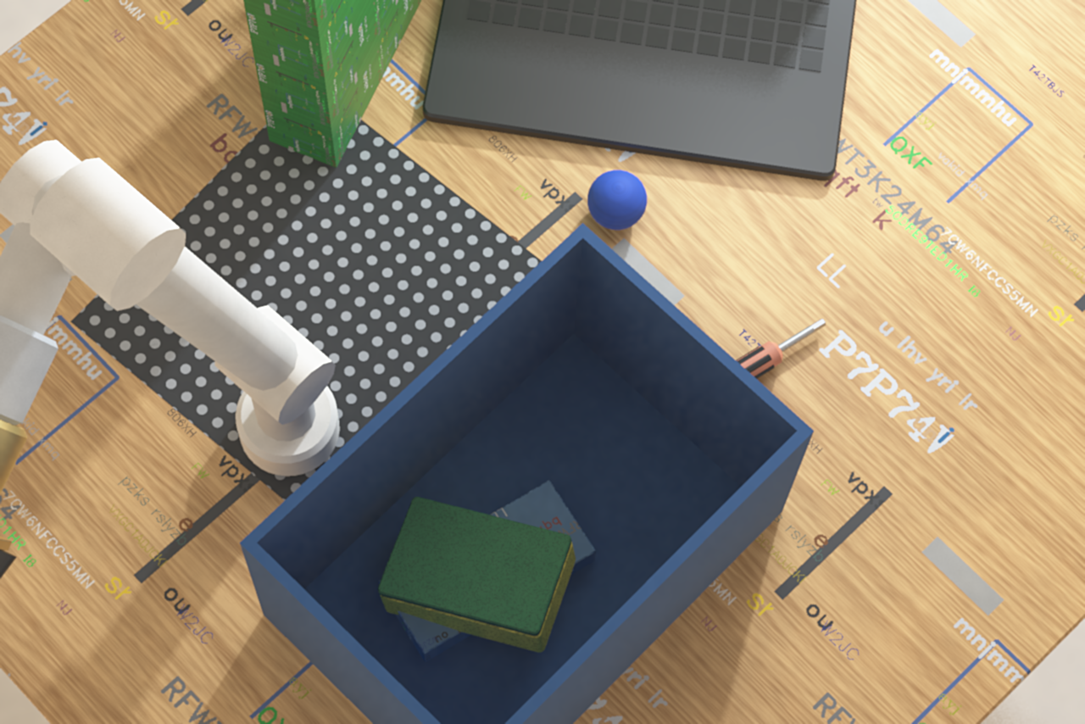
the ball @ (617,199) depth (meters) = 1.69
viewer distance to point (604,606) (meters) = 1.62
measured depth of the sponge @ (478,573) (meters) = 1.57
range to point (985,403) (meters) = 1.68
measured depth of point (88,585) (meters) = 1.62
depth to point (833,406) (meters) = 1.68
